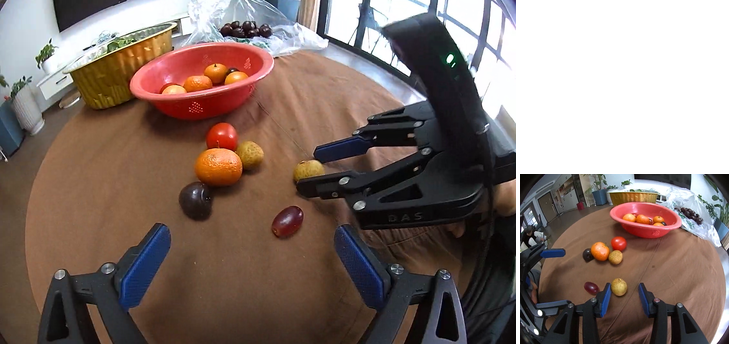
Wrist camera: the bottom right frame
(1) What's the z-distance of the red grape at pixel (591,287) from the camera? Reply in plain English.
Solution: I'd say 11.7 cm.
(2) which is deeper the red basket at pixel (674,226) or the gold foil tray at pixel (633,196)
Reply in plain English.
Solution: Looks like the gold foil tray.
(3) How wide is the yellow-brown pear at pixel (615,257) where the fingers would close on it? Reply in plain English.
Solution: About 2.6 cm, judging by the image.
